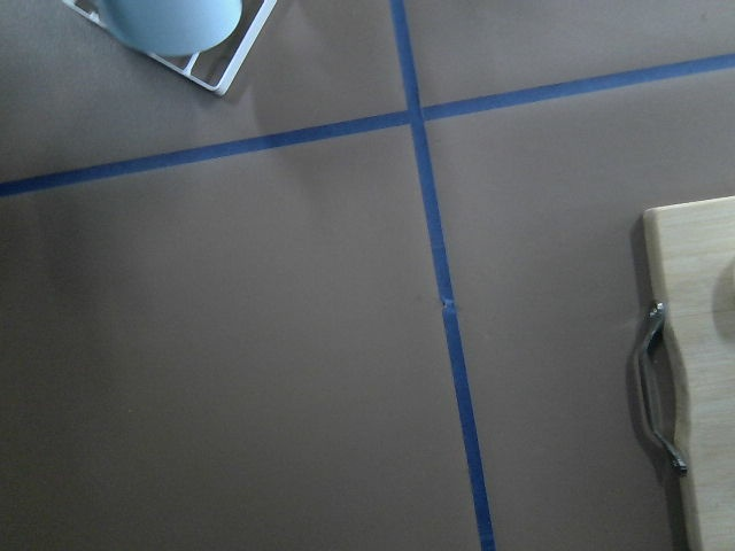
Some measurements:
### distance from camera to the surface at [478, 126]?
Approximately 37.1cm.

### Please report the distance between the lens and the surface at [660, 332].
Depth: 36.1cm.

### Is the gap between the camera and the surface at [379, 49] smaller than 19cm?
no

### Quick one: depth of the surface at [263, 100]?
It's 37.8cm away.

### So how far is the surface at [698, 117] from the surface at [660, 332]?
It comes to 14.9cm.

### Tell me the distance from the viewpoint to the surface at [698, 117].
36.3cm from the camera.

